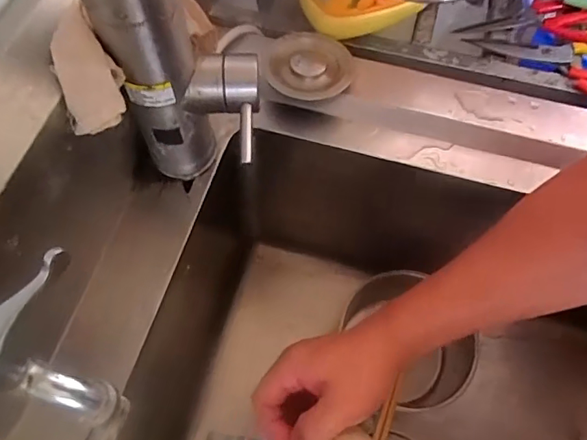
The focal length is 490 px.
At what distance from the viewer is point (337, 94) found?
17.96 inches

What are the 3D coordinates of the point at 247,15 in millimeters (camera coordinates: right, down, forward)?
(-49, -218, 523)

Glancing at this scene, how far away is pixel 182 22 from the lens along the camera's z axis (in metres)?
0.304

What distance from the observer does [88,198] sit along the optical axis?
1.154 feet

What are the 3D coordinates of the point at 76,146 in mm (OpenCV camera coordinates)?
(-140, -48, 317)

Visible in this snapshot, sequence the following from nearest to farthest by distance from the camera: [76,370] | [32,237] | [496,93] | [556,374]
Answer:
[32,237], [76,370], [496,93], [556,374]

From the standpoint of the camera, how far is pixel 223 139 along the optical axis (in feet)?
1.487

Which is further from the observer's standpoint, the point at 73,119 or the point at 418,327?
the point at 418,327

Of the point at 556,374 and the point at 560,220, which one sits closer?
the point at 560,220

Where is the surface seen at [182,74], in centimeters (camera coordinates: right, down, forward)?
(-7.4, -9.7, 32.8)

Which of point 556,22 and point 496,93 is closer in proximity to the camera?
point 496,93

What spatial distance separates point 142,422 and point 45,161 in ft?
1.220

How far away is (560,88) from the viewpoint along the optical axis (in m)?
0.494

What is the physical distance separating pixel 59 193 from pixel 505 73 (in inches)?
16.89

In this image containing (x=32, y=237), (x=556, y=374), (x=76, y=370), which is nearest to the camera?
(x=32, y=237)

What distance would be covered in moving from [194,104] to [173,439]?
1.318ft

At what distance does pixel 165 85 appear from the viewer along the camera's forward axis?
1.049 ft

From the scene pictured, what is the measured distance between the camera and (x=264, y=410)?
14.37 inches

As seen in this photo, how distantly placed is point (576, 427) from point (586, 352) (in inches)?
3.81

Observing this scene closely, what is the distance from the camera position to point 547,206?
318mm

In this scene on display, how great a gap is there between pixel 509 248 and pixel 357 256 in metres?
0.338

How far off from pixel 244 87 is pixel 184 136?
0.206ft

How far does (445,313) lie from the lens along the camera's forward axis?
352mm
